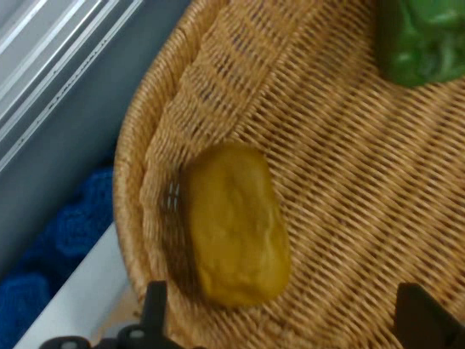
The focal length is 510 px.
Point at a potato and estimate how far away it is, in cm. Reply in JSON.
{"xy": [235, 225], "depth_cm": 27.7}
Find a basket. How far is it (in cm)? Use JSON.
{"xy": [276, 77], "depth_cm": 34.5}
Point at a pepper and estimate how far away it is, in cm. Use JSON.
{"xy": [420, 33], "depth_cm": 29.2}
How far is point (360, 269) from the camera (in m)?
0.312
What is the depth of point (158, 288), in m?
0.161
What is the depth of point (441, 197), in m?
0.319
